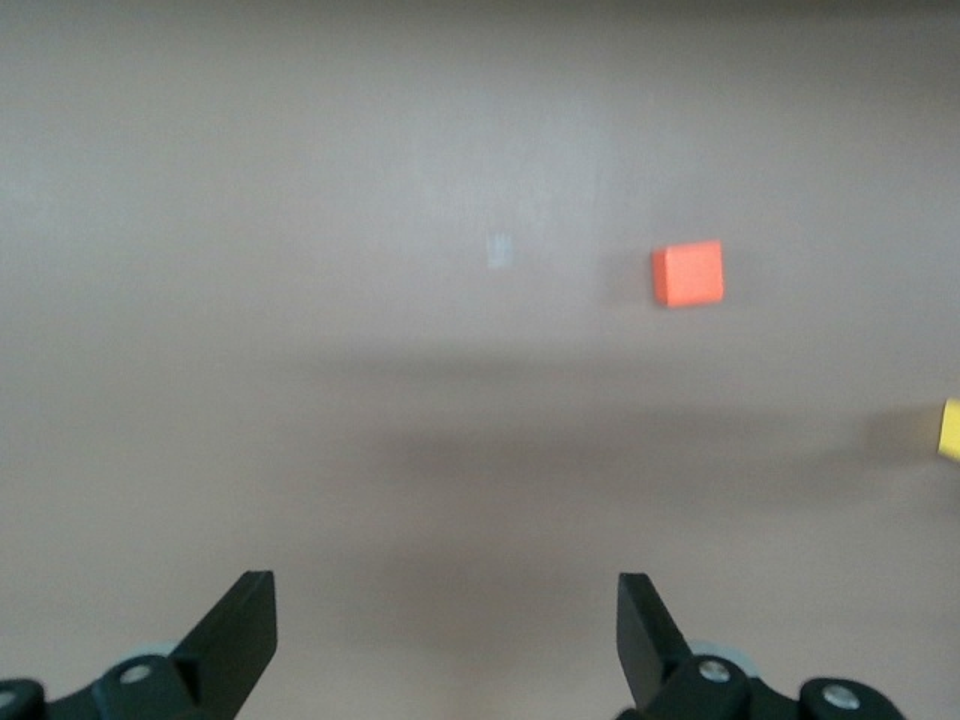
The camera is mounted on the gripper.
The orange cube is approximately 0.058 m in width.
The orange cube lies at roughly 0.514 m from the camera.
